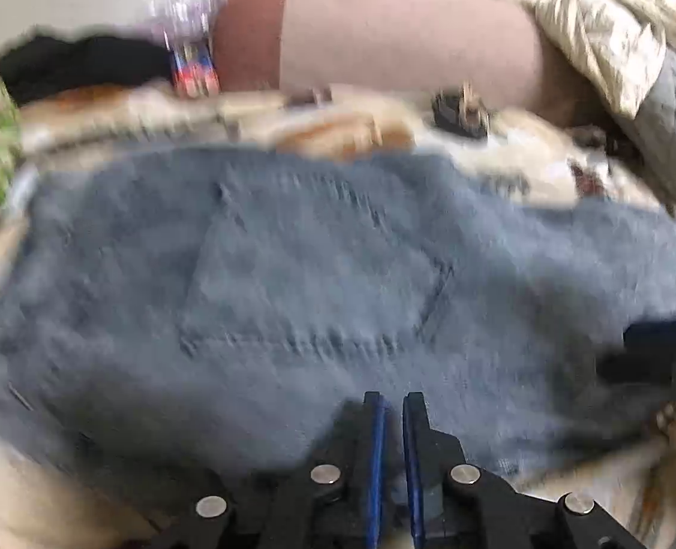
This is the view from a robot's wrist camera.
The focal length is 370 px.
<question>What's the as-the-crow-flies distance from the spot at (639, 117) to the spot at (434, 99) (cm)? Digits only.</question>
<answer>31.3</answer>
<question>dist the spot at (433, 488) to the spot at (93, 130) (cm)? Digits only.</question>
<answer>42.1</answer>
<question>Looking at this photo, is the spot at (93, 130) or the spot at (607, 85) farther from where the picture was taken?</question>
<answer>spot at (607, 85)</answer>
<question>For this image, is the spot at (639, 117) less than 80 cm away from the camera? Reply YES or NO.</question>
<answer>YES</answer>
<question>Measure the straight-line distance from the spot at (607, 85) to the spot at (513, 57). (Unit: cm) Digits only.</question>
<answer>15.0</answer>
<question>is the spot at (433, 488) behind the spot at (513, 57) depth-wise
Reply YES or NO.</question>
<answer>NO</answer>
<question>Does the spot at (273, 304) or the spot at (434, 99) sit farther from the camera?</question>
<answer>spot at (434, 99)</answer>
